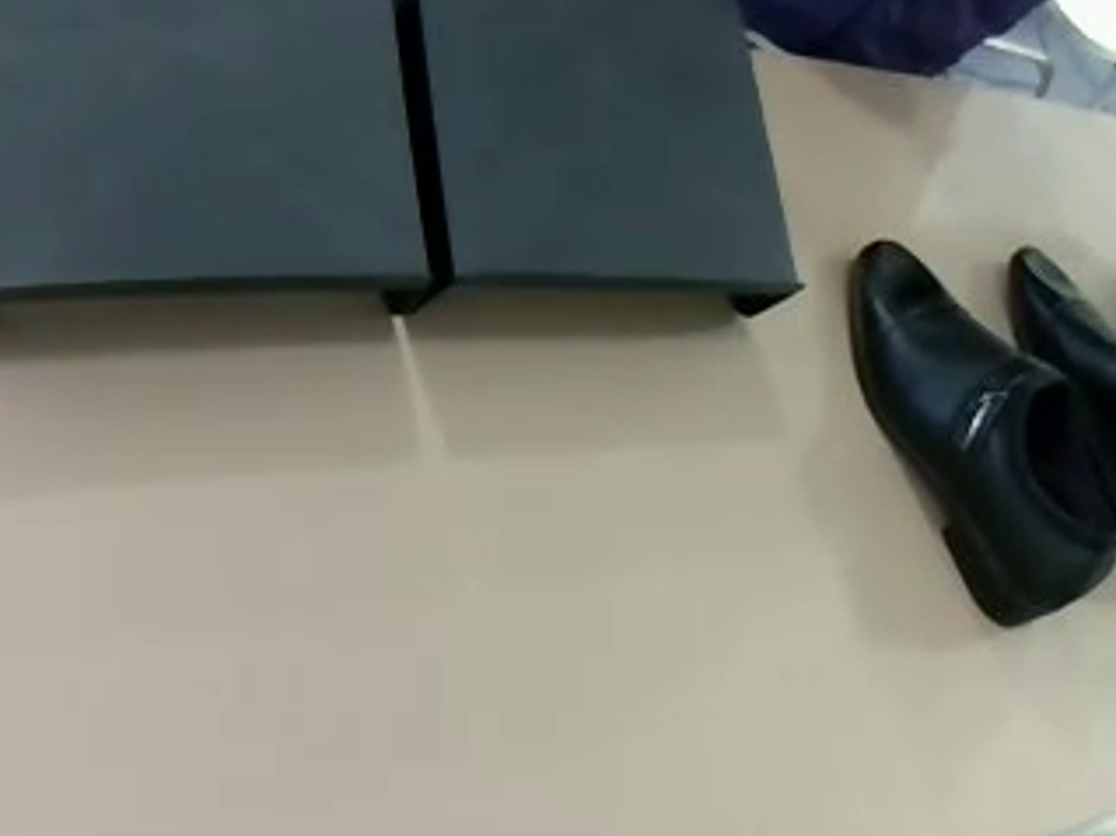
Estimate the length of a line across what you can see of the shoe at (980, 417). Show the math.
True span ≈ 10.4 cm
Edge pixels: (908, 458), (1059, 375)
Apparent span = √((1059 − 908)² + (458 − 375)²) = 172 px
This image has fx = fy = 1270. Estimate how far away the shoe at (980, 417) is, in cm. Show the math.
Distance = focal length × true span / apparent span = 1270 × 10.4 / 172 = 76.8 cm
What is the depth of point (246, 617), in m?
0.535
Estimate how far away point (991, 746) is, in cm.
71.4
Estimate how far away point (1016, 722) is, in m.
0.732
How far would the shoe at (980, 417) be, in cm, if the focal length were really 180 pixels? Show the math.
Distance = focal length × true span / apparent span = 180 × 10.4 / 172 = 10.9 cm
